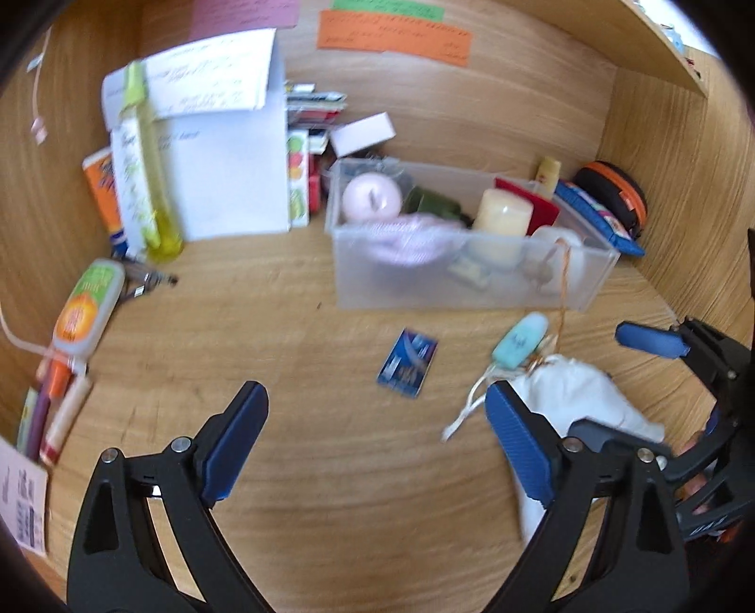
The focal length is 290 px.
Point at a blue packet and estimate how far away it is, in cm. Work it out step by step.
Pixel: (408, 362)
Edges: (389, 353), (427, 371)
Size in the image = √((427 - 389)² + (371 - 353)²) = 42 px
Physical size ≈ 2.8 cm
Depth = focal length × physical size / size in the image = 290 × 2.8 / 42 = 19.3 cm
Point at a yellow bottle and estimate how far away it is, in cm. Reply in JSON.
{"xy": [156, 207], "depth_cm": 21.8}
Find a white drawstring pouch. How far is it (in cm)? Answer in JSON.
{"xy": [581, 392], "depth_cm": 13.3}
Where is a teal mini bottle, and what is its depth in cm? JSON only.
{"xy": [519, 339], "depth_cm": 19.9}
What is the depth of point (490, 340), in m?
0.22
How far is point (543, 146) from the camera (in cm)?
39.3
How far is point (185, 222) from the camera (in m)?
0.27
